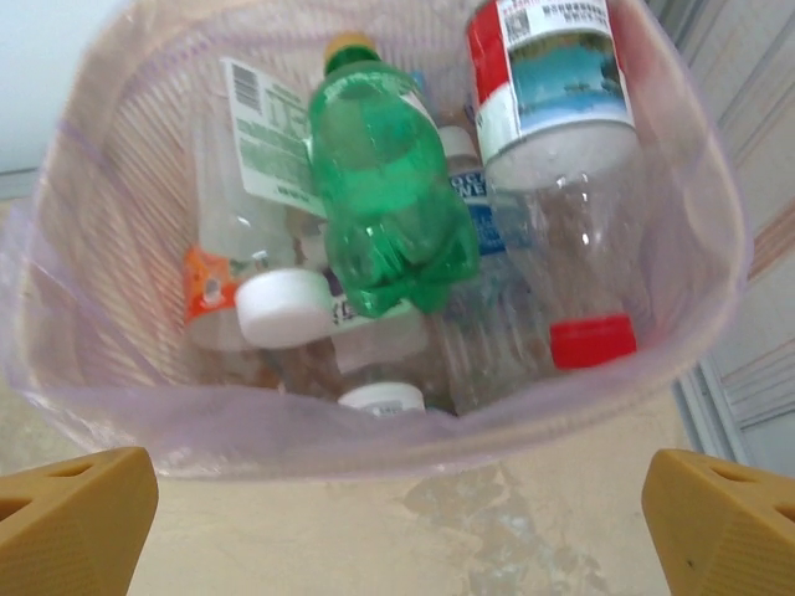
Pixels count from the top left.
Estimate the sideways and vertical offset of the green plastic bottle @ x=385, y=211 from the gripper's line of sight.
Left by 0.6 cm, up by 1.6 cm.
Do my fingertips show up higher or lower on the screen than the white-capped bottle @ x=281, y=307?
Lower.
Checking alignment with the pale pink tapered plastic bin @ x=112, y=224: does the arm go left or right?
Left.
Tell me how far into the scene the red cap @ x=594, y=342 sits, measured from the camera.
18.1 cm.
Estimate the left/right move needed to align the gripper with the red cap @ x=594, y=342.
Right by 7.2 cm.
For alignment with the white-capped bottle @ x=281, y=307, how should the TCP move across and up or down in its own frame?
Left by 4.8 cm, down by 2.2 cm.
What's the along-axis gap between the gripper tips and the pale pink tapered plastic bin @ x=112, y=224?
15.1 cm.
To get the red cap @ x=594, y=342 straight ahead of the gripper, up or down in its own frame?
Down.
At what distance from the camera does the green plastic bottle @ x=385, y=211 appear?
19.0 cm.
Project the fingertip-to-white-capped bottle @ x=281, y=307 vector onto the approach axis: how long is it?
10.7 cm.
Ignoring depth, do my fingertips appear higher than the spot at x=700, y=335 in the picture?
No.
